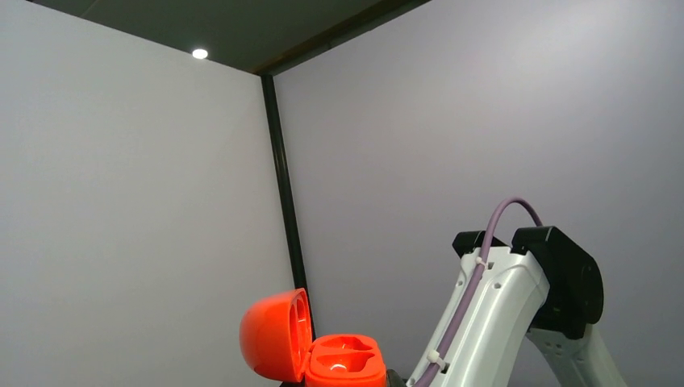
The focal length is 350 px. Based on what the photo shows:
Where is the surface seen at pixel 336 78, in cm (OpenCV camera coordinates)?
(-2.3, -33.8, 100.9)

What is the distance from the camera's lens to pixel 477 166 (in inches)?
32.33

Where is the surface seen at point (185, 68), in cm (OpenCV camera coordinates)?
(-40.1, -32.3, 88.0)

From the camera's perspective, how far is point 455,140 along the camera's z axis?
846 millimetres

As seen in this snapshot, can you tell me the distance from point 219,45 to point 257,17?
42.0 cm

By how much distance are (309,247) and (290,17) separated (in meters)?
1.903

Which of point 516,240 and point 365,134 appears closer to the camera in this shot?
point 516,240

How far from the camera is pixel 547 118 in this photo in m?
0.738

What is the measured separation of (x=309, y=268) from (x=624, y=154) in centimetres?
84.9

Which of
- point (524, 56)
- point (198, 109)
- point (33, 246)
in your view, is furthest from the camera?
point (198, 109)

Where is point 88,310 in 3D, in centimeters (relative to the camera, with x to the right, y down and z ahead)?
(-47.1, 21.1, 63.8)

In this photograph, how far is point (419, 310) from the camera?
922 mm

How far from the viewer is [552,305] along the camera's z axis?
0.325 metres

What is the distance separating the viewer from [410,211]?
3.013ft

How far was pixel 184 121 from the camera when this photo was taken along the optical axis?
2.815 ft

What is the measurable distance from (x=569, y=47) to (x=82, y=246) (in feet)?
3.361

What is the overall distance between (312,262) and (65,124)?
0.708 meters

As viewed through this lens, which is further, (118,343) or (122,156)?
(122,156)

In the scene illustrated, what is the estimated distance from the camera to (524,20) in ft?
2.446

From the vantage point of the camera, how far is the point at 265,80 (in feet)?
3.679

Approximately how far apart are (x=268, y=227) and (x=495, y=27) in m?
0.787

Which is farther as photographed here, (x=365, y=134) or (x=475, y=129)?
(x=365, y=134)

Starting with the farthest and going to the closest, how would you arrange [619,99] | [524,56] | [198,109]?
[198,109] → [524,56] → [619,99]
